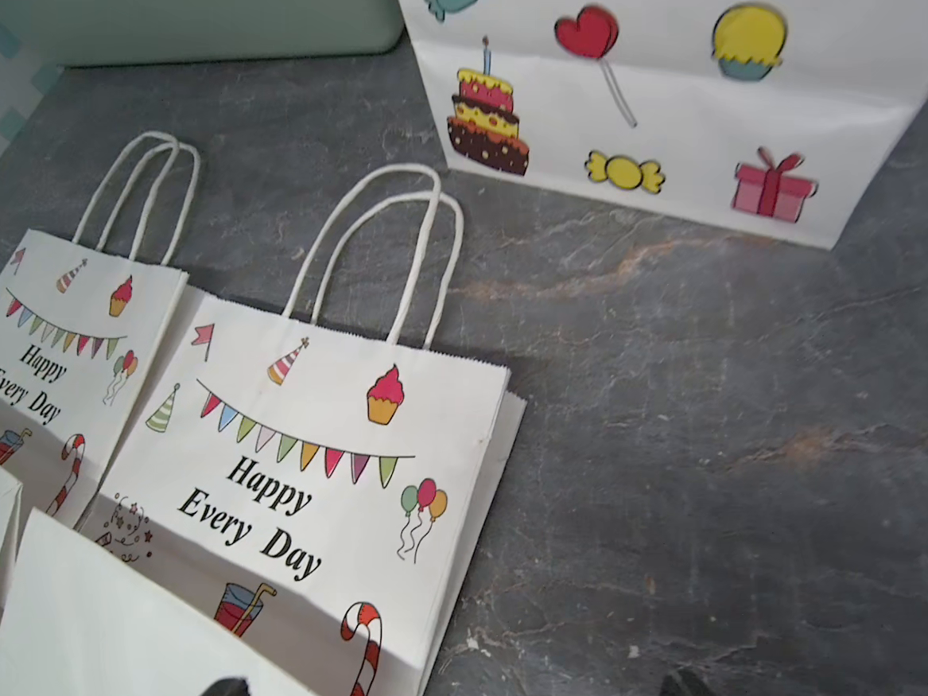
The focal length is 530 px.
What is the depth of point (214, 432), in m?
0.292
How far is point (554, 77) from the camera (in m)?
0.249
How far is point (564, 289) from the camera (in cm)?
28.2
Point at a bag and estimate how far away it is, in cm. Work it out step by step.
Location: (715, 90)
Edge pixels: (429, 101), (923, 101)
Span in the image = 923 - 429 = 494 px
True span ≈ 21.9 cm
Depth = focal length · true span / span in the image = 530 · 21.9 / 494 = 23.5 cm
